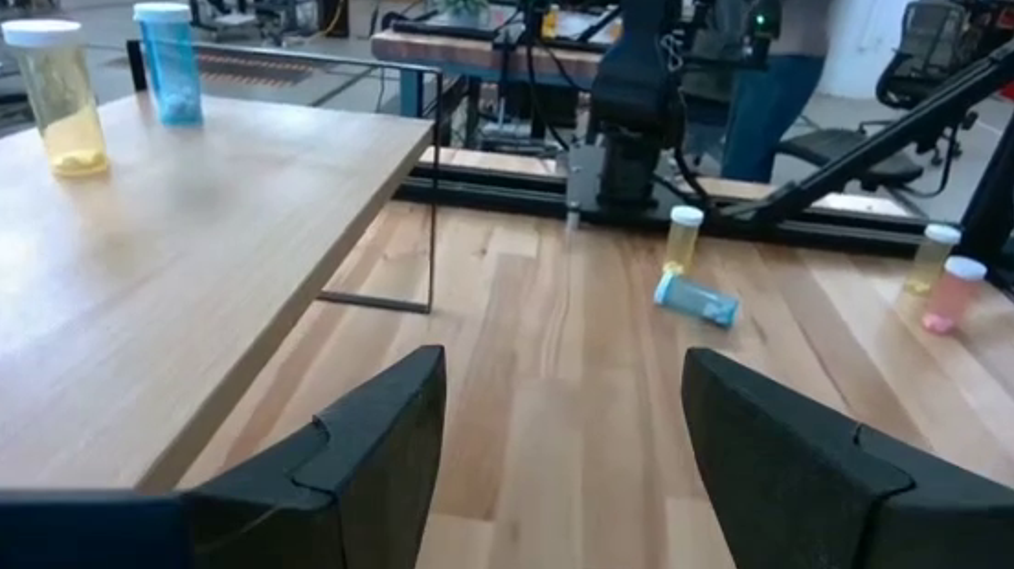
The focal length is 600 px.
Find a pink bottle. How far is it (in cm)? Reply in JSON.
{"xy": [952, 294], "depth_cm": 47.6}
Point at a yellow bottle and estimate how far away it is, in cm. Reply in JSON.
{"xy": [687, 215], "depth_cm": 51.0}
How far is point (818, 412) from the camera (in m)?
0.079
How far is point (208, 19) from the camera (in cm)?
456.4
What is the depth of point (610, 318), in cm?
46.6
